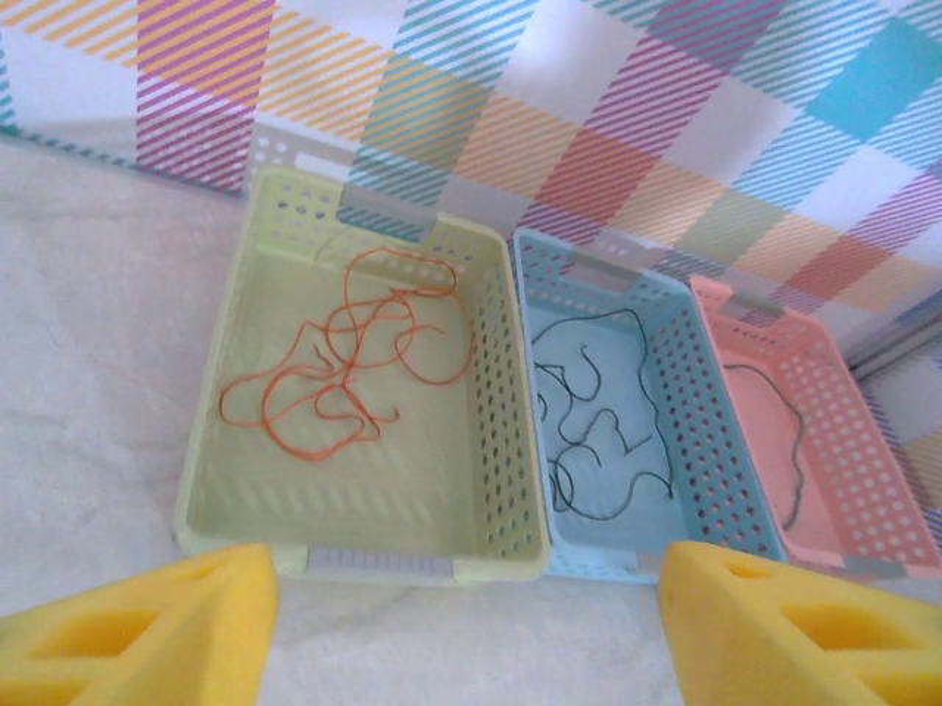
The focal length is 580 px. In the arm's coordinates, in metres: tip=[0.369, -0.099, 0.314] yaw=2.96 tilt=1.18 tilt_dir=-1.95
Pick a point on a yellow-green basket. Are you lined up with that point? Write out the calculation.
Yellow-green basket: pixel (501, 441)
Going straight down, the gripper lands: below the picture
Error right in the picture ≈ 0.142 m
Error up in the picture ≈ 0.186 m
Picture right, in the arm's axes = (cos(yaw), sin(yaw)) = (cos(2.96), sin(2.96)) = (-0.984, 0.181)
Picture up, in the arm's axes = (-sin(yaw), cos(yaw)) = (-0.181, -0.984)
Move = error right * picture right + error up * picture up = 0.142 * (-0.984, 0.181) + 0.186 * (-0.181, -0.984) = (-0.173, -0.157) m
Target = tip + move = (0.369, -0.099) + (-0.173, -0.157) = (0.196, -0.256) m
Distance to move = sqrt((-0.173)^2 + (-0.157)^2) = 0.234 m
Lined up (within 0.02 m)? 0.234 >= 0.02, so no
